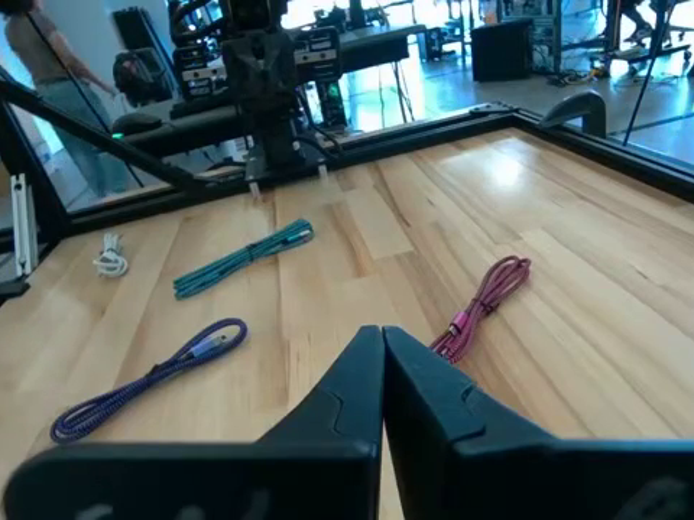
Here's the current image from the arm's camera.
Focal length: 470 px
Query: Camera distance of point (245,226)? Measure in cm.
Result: Point (245,226) has a depth from the camera of 60.9 centimetres.
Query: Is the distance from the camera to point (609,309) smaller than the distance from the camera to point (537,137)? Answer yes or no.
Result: yes
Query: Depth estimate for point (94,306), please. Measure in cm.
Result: The scene depth at point (94,306) is 49.0 centimetres.
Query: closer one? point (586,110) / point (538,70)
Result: Comparing point (586,110) and point (538,70), the smaller distance from the camera belongs to point (586,110).
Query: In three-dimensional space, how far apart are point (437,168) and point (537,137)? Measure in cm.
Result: Taking depth into account, point (437,168) and point (537,137) are 16.2 centimetres apart.
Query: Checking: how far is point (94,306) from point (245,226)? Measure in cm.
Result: The estimated distance from point (245,226) to point (94,306) is 20.2 centimetres.
